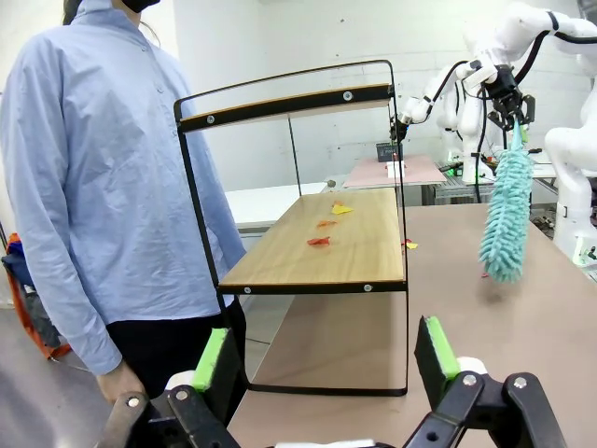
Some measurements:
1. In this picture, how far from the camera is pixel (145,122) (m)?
around 0.476 metres
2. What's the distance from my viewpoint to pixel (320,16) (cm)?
around 289.7 centimetres
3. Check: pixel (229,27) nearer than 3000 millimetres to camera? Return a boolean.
true
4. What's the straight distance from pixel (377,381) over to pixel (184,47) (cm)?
around 204.0 centimetres
